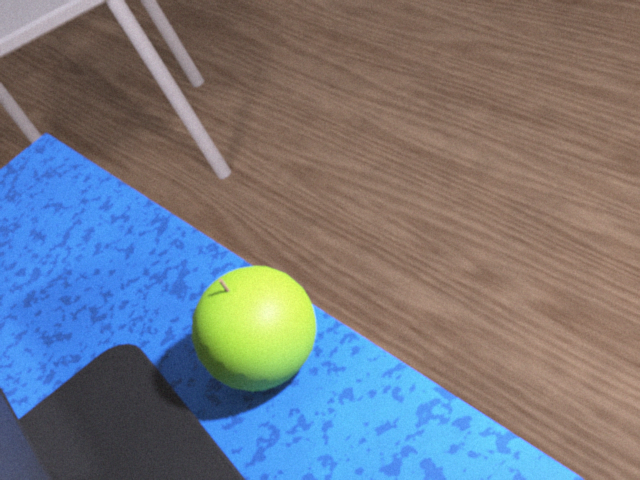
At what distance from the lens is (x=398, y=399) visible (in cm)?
61.4

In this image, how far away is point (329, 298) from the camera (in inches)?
66.29

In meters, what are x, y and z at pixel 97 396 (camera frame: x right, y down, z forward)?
(-0.152, 0.107, 0.709)

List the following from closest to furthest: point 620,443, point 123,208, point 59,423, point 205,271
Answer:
point 59,423 → point 205,271 → point 123,208 → point 620,443

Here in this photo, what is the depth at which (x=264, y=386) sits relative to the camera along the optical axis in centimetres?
63.6

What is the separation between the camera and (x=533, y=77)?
1.87 metres

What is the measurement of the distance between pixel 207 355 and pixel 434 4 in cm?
167.1

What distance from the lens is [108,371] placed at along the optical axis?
0.72 meters

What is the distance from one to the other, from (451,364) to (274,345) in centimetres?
90.2

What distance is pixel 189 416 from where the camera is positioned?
660 mm

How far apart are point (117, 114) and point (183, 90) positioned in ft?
0.57

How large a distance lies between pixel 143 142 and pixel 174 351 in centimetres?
159.3

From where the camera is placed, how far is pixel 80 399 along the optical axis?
0.71 m

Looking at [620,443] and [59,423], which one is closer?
[59,423]

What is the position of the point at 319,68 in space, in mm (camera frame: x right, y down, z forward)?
(-1, -360, 2182)

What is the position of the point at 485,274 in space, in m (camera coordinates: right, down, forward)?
(0.251, 0.052, 1.580)

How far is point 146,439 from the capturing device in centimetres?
66.2

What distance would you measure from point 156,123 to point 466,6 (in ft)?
2.35

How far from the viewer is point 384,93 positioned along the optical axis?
6.633 ft

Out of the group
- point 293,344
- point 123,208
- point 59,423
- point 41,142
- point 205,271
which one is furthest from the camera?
point 41,142

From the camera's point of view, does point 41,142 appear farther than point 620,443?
No

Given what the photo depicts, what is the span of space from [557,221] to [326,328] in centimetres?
98.8

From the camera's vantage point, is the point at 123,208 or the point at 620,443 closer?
the point at 123,208
